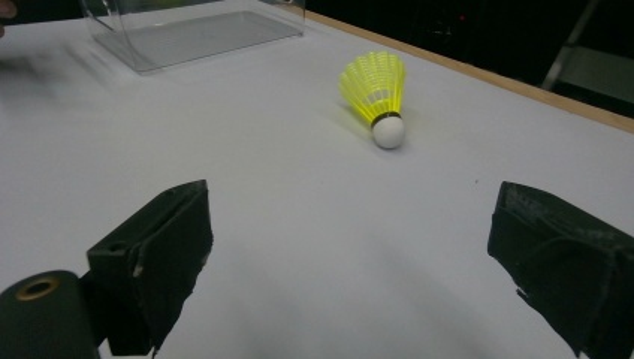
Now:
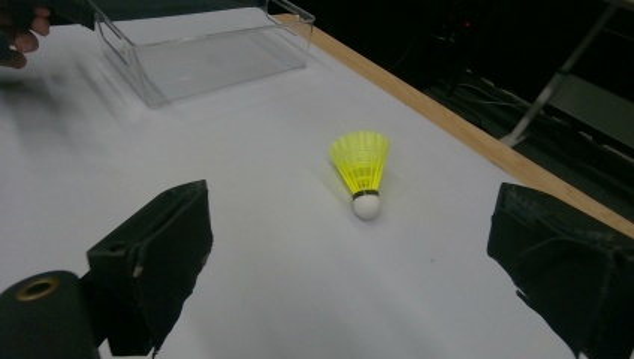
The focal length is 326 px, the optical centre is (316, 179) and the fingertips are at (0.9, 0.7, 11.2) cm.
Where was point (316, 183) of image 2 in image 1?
[327, 122]
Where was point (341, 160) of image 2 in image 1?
[353, 89]
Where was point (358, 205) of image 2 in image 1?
[378, 131]
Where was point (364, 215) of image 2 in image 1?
[387, 144]
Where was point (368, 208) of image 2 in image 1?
[391, 132]
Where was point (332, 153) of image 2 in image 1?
[342, 86]
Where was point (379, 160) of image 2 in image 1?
[396, 82]
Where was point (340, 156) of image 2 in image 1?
[351, 85]
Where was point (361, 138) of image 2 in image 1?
[372, 59]
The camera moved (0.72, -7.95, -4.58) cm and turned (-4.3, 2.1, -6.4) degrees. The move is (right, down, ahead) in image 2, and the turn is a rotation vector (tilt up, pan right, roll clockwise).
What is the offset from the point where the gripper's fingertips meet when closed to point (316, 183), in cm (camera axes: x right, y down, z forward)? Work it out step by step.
In image 1: (327, 122)
Lens distortion: small
With the camera's turn undone = (327, 122) rotated by (4.3, -2.1, 6.4) degrees = (323, 97)
Disparity in y = 97 - 183 = -86 px
Pixels from centre = 97 - 179 = -82 px
Depth = (focal length * move down - pixels from centre * move ahead) / disparity = (326 * (-7.95) - (-82) * (-4.58)) / (-86) = (-2591.7 - 375.56) / (-86) = -2967.26 / (-86) = 34.5 cm
Right of the camera = (x - centre x) * depth / focal length = (316 - 316) * 34.5 / 326 = 0.0 cm
Down from the camera = (y - centre y) * depth / focal length = (183 - 179) * 34.5 / 326 = 0.4 cm
From the fingertips = (right, down, depth) - fingertips = (0.0, 0.4, 34.5) - (0.9, 0.7, 11.2) = (-0.9, -0.3, 23.3) cm
Between the fingers? no
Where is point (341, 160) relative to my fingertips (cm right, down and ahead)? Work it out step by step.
In image 1: (353, 89)
Lens distortion: small
With the camera's turn undone = (353, 89) rotated by (4.3, -2.1, 6.4) degrees = (353, 67)
Disparity in y = 67 - 160 = -93 px
Pixels from centre = 67 - 179 = -112 px
Depth = (focal length * move down - pixels from centre * move ahead) / disparity = (326 * (-7.95) - (-112) * (-4.58)) / (-93) = (-2591.7 - 512.96) / (-93) = -3104.66 / (-93) = 33.4 cm
Right of the camera = (x - centre x) * depth / focal length = (341 - 316) * 33.4 / 326 = 2.6 cm
Down from the camera = (y - centre y) * depth / focal length = (160 - 179) * 33.4 / 326 = -1.9 cm
From the fingertips = (right, down, depth) - fingertips = (2.6, -1.9, 33.4) - (0.9, 0.7, 11.2) = (1.7, -2.6, 22.2) cm
Between the fingers? no
